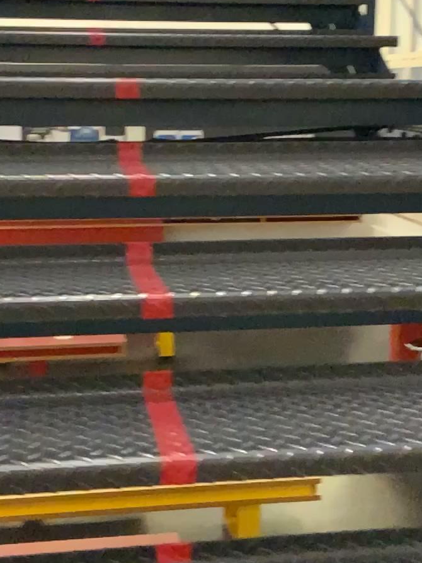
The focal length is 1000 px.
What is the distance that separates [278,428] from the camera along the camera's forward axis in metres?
1.52

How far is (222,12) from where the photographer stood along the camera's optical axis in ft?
13.2

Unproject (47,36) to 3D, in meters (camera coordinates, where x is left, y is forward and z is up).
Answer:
(0.60, 3.71, 0.90)

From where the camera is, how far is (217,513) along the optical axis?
1.49 metres

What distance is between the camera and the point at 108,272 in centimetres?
180

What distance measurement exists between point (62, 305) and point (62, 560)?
427 mm

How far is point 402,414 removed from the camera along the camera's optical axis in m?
1.56

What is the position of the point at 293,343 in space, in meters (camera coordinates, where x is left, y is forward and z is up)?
(-0.15, 1.81, -0.11)

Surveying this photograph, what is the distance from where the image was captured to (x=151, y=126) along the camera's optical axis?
2259 mm

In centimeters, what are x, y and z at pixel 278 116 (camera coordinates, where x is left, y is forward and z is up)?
(-16, 233, 38)

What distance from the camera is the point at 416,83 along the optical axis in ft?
8.09

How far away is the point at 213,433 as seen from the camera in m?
1.50

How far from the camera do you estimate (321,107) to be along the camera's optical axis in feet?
7.76
